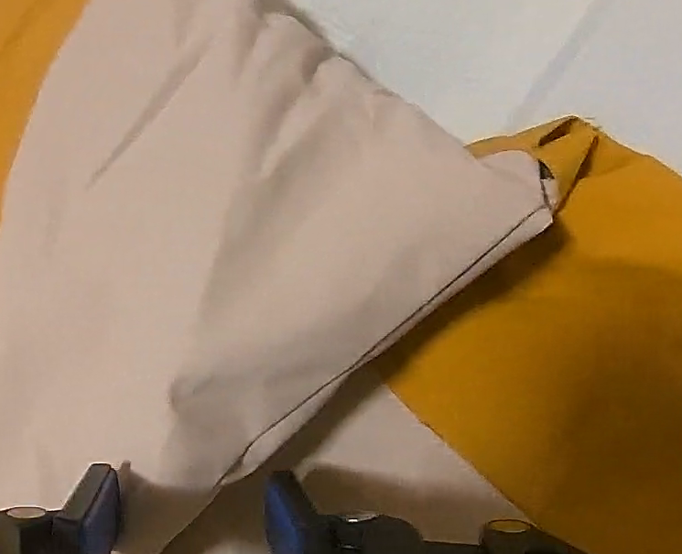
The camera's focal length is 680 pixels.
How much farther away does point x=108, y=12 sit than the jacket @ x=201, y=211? 0.045 m.
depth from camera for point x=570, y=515 0.147 m.
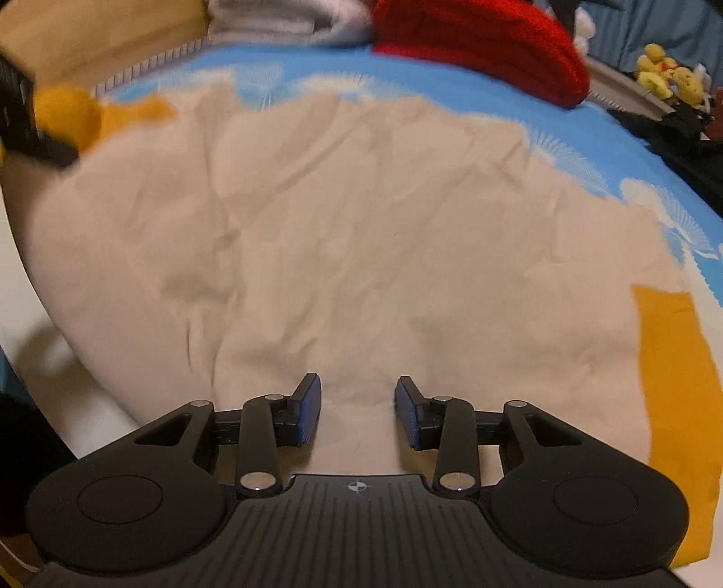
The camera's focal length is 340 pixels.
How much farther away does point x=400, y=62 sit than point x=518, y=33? 0.143 m.
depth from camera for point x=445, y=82 0.594 m.
